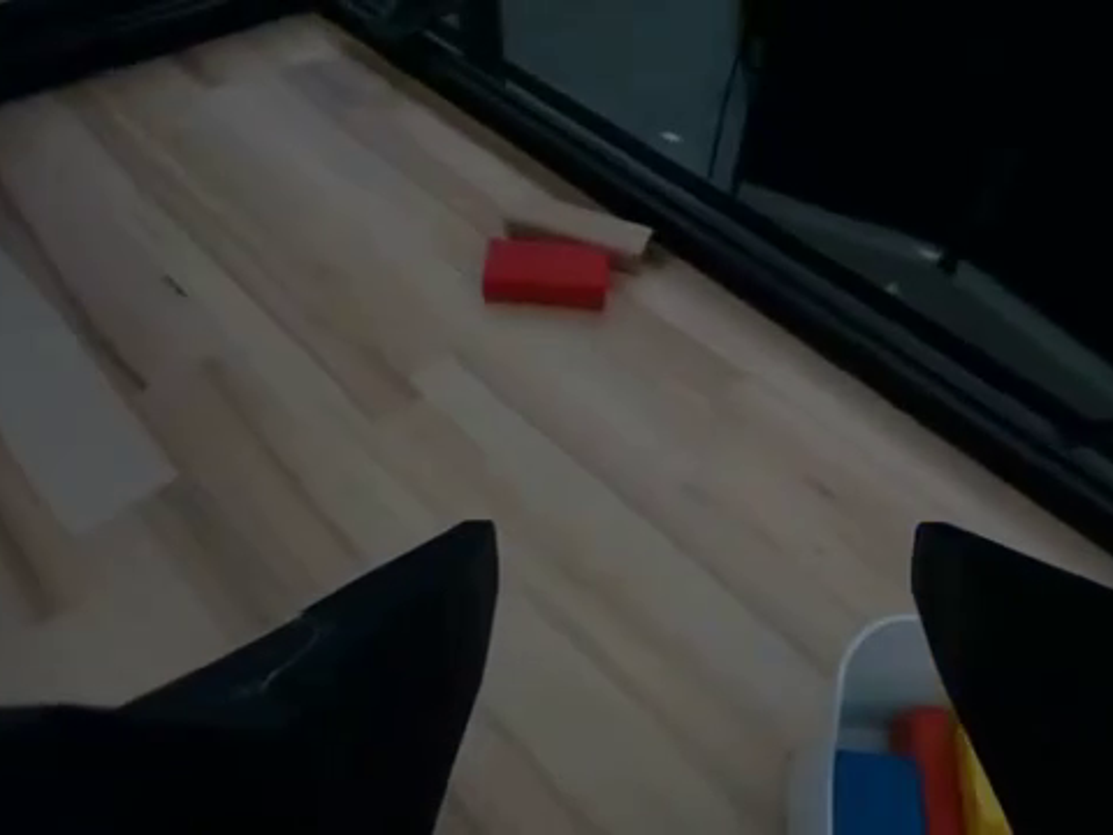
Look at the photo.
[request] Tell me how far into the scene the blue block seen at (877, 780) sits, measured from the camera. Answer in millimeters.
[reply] 226 mm
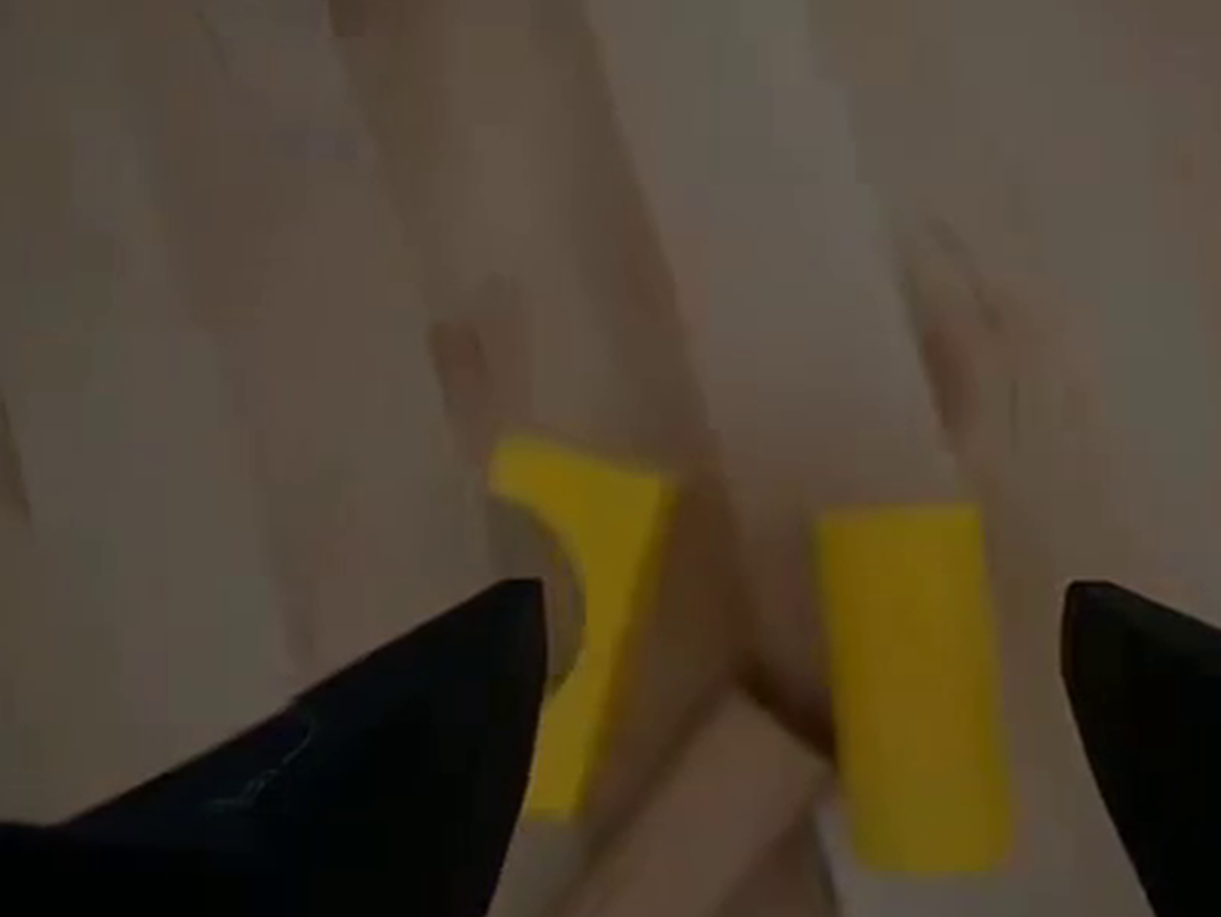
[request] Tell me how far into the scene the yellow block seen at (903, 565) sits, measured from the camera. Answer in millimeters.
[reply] 169 mm
